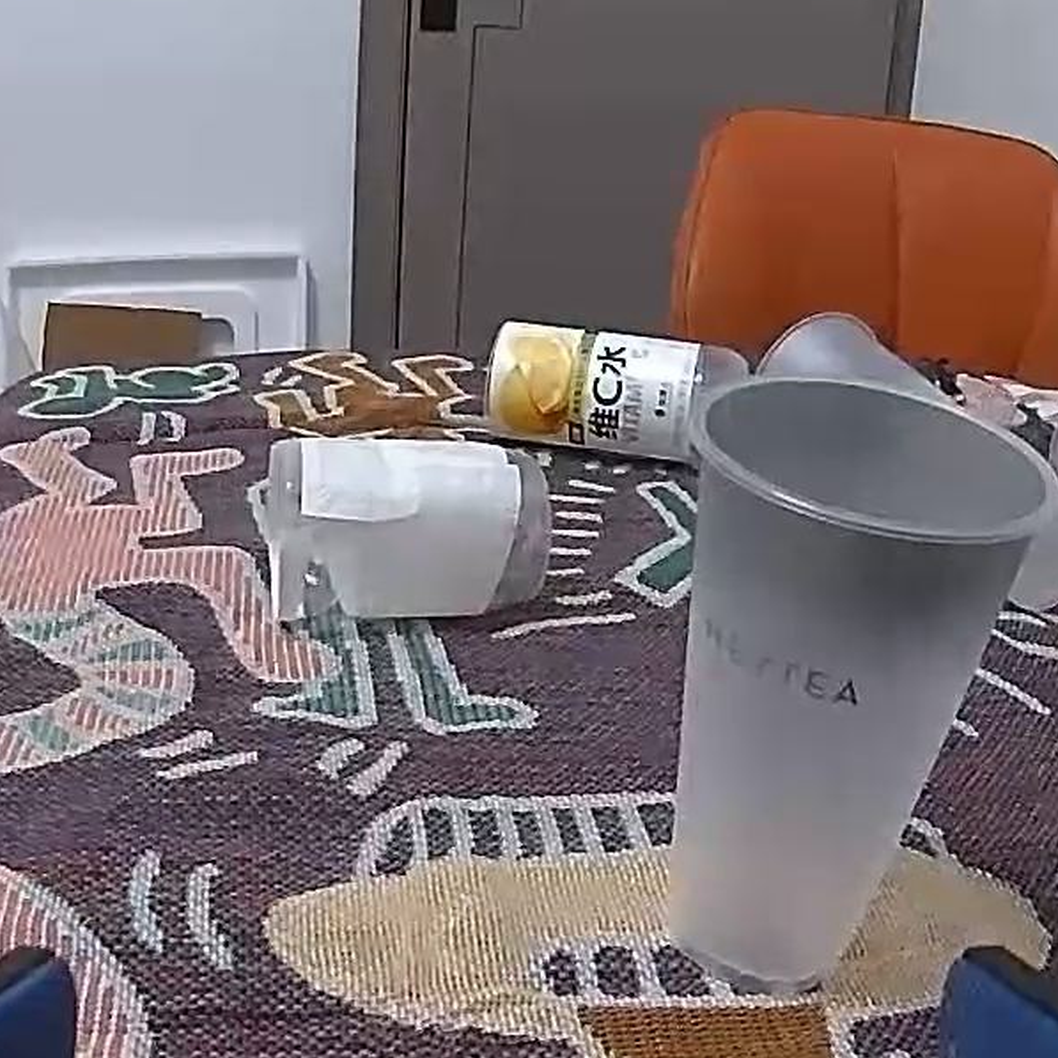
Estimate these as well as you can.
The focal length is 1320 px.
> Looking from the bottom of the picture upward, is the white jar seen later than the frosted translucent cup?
Yes
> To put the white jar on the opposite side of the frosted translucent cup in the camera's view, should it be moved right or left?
Right
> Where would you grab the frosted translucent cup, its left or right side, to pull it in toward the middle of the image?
Left
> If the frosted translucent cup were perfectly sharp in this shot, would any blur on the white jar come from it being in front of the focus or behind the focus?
Behind the focus
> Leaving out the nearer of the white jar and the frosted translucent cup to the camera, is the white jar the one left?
Yes
